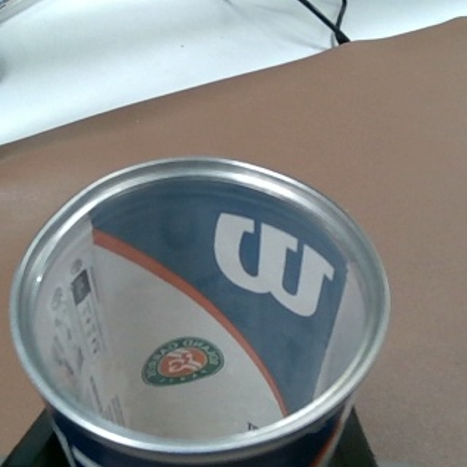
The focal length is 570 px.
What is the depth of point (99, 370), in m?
0.157
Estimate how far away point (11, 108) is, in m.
0.499
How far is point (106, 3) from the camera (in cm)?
65.5
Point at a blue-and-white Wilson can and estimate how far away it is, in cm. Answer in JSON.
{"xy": [201, 302], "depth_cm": 16.3}
